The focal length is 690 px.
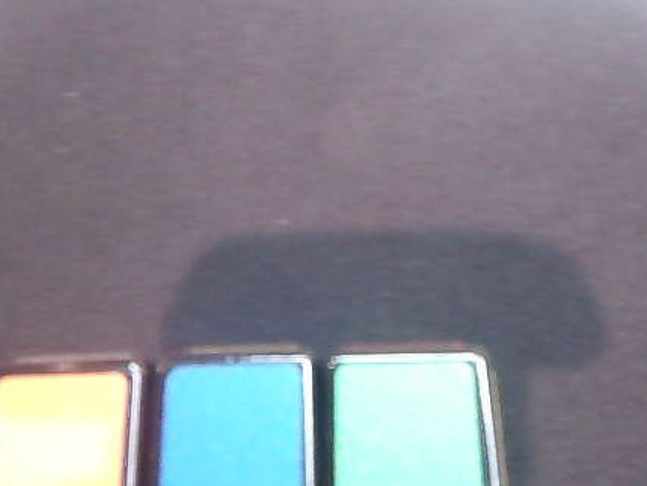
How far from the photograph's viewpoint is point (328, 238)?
0.469ft

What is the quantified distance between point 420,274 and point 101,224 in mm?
69

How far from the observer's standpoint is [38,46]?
163 mm

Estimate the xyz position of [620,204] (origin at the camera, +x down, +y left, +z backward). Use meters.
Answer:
(-0.008, -0.060, -0.139)

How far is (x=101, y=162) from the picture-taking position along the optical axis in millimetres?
153

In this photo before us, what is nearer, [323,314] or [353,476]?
[353,476]

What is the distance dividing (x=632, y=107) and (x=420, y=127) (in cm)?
4.4

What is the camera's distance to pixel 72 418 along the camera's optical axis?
77 mm

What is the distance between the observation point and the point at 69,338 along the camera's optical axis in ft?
0.467

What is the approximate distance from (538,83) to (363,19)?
0.137 ft

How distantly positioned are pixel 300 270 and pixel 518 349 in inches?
1.79

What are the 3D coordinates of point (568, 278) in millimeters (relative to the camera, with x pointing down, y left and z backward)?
(7, -48, -136)

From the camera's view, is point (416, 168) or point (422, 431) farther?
point (416, 168)

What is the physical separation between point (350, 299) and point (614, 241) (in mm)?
53

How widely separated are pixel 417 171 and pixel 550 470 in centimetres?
6.3

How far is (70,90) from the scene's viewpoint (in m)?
0.159

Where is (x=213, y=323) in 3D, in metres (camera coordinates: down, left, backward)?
(0.016, 0.022, -0.140)

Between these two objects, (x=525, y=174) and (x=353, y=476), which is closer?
(x=353, y=476)

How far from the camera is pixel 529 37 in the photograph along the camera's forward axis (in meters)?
0.151

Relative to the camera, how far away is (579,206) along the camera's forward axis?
5.49 inches

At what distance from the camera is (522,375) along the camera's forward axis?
13.1cm
